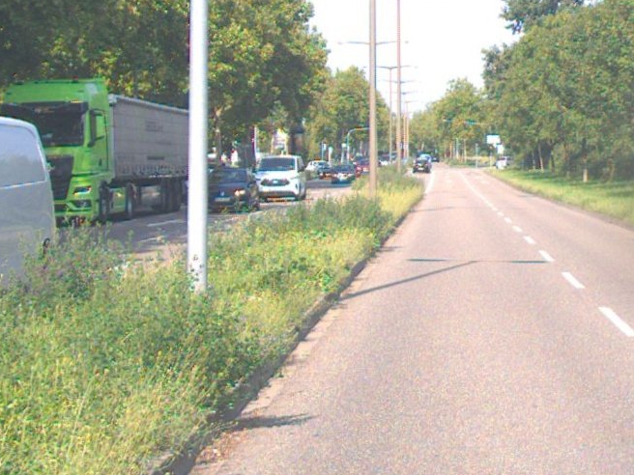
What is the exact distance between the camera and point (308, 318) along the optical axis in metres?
14.7

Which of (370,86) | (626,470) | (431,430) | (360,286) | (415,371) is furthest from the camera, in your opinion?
(370,86)

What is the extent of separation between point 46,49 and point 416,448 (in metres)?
43.3

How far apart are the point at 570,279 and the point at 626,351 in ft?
30.7

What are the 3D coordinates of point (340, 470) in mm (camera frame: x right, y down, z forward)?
(135, 1187, 8452)

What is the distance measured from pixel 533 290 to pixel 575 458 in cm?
1252

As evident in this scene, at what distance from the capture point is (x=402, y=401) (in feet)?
35.6

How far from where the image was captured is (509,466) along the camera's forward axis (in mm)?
8472

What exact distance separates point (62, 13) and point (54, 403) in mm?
34503

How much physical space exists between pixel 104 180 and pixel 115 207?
4.53ft

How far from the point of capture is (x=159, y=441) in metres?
7.13

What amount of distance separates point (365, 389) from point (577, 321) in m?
5.83

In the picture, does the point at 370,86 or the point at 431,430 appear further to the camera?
the point at 370,86

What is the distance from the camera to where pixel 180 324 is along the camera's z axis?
33.0 feet

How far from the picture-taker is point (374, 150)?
155ft

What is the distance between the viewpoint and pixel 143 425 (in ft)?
25.0

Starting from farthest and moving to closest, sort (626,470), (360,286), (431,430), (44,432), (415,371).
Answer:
1. (360,286)
2. (415,371)
3. (431,430)
4. (626,470)
5. (44,432)

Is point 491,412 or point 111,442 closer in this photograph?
point 111,442

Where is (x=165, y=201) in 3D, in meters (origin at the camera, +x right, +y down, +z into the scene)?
(-5.05, -1.17, 53.72)

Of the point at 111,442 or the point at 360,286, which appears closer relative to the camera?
the point at 111,442

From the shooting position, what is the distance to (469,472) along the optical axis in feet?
27.1

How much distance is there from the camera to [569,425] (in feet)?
32.3

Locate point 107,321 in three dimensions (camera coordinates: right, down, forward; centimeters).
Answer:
(-129, 49, 1004)
